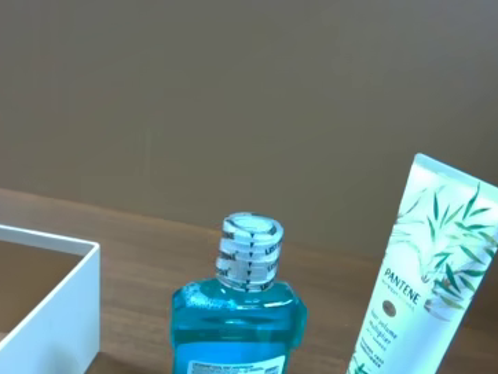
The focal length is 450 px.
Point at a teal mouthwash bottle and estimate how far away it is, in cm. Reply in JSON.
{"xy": [238, 310], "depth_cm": 23.2}
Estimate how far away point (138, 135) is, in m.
0.596
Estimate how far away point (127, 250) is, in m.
0.547
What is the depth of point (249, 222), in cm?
22.7
